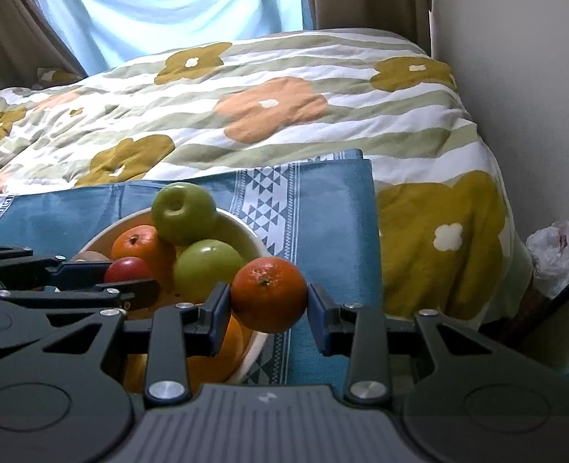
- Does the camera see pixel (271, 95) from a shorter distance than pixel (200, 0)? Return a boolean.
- true
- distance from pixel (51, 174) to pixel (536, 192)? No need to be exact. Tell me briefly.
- It comes to 1287 mm.
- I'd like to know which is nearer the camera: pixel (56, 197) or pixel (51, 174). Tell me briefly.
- Pixel (56, 197), it seems.
